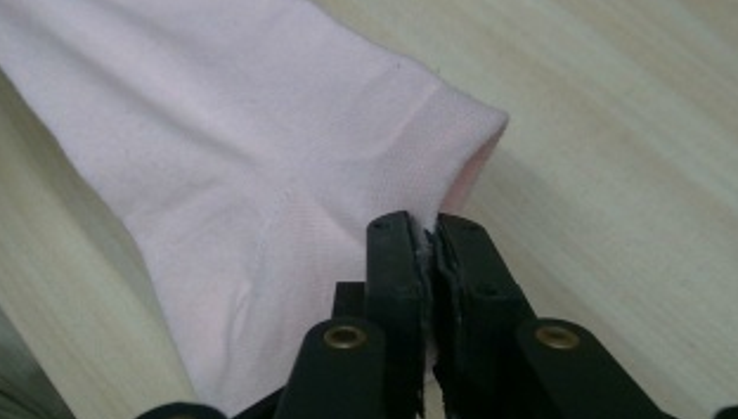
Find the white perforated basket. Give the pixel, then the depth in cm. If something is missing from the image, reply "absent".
absent
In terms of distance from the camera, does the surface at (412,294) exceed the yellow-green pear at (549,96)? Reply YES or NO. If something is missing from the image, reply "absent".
absent
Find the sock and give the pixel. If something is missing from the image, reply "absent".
(221,140)
